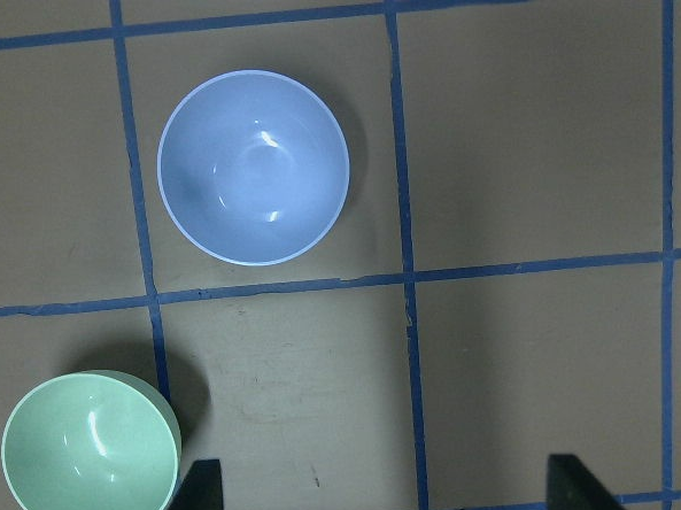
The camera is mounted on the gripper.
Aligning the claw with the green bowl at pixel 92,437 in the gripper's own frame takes 25.1 cm left and 13.3 cm down.
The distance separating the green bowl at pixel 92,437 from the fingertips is 43.7 cm.
